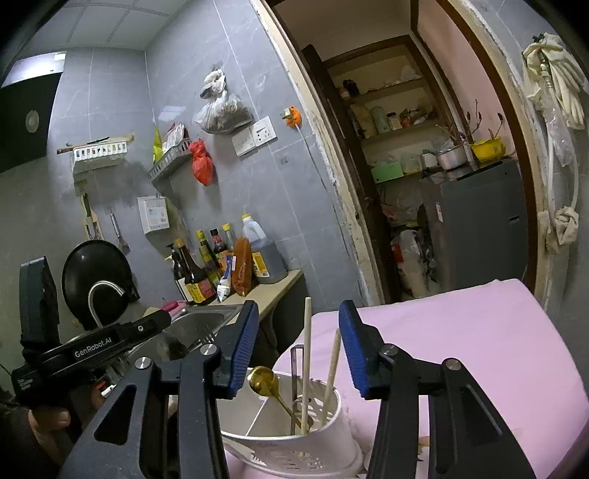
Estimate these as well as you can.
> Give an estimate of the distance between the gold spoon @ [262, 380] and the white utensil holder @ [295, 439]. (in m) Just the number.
0.068
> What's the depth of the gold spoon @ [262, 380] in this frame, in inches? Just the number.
6.7
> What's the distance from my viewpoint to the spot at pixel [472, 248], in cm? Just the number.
84.4
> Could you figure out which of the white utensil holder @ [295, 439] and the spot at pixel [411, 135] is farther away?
spot at pixel [411, 135]
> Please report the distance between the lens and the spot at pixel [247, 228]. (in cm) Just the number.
77.0
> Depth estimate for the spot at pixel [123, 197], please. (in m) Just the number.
0.746
